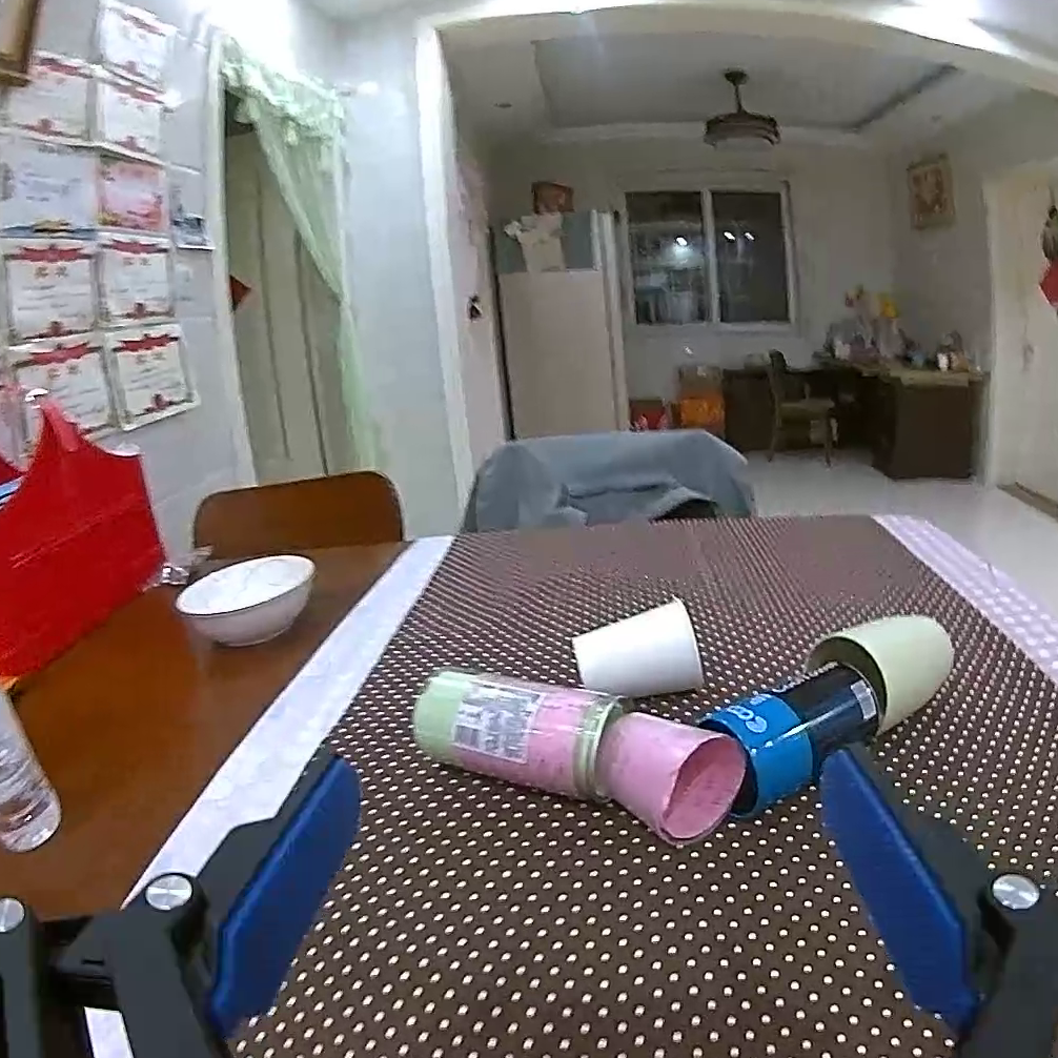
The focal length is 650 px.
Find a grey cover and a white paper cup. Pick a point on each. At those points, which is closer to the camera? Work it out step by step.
Grey cover: at (609, 490), depth: about 112.1 cm
White paper cup: at (641, 648), depth: about 46.7 cm
Depths: 46.7 < 112.1
Closer: white paper cup
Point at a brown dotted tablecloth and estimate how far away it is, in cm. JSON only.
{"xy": [583, 984], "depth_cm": 26.0}
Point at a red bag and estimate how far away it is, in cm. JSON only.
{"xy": [41, 553], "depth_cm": 61.8}
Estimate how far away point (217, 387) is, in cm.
136.5
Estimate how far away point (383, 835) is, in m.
0.365
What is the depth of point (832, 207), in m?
4.286
